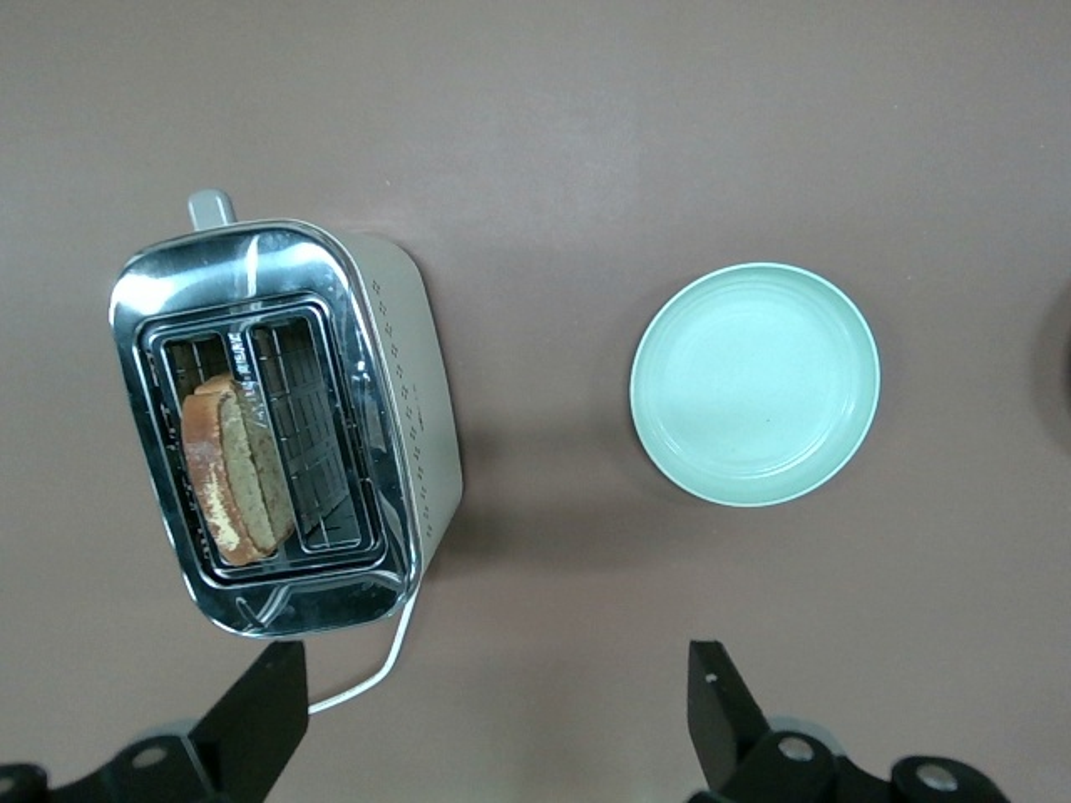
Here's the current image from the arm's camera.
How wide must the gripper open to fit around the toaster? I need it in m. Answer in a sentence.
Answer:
The toaster is roughly 0.205 metres across.
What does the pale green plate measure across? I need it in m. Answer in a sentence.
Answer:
Side to side, the width of the pale green plate is about 0.198 metres.
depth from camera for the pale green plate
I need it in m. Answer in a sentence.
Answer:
The distance from the camera to the pale green plate comes out to 0.533 metres.
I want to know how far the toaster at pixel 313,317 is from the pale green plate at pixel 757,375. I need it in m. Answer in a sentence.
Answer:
The distance separating the toaster at pixel 313,317 and the pale green plate at pixel 757,375 is roughly 0.351 metres.
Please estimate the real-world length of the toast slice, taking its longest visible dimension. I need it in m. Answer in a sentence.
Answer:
At its longest, the toast slice measures roughly 0.102 metres.
